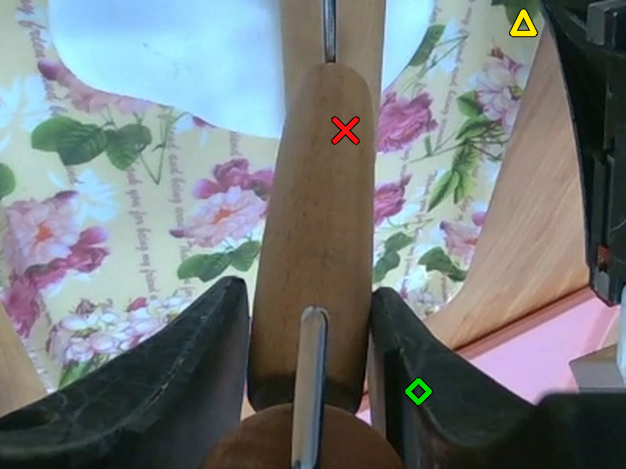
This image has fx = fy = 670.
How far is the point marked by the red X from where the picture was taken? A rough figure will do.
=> Approximately 17 cm.
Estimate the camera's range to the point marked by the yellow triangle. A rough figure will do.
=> Approximately 26 cm.
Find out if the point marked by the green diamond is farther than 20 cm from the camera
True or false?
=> False.
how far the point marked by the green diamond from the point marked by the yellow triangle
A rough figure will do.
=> Approximately 21 cm.
